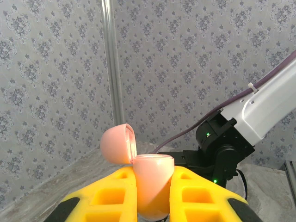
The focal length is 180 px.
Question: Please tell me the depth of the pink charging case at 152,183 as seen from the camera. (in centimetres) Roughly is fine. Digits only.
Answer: 8

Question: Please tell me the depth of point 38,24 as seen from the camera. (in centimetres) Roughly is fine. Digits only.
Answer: 56

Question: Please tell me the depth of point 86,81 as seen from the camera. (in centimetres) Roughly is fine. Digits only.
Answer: 76

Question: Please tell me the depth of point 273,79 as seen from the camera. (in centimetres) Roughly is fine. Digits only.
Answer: 26

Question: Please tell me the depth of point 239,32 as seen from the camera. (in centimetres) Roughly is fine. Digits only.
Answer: 61

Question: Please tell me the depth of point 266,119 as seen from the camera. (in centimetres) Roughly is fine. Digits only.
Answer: 26

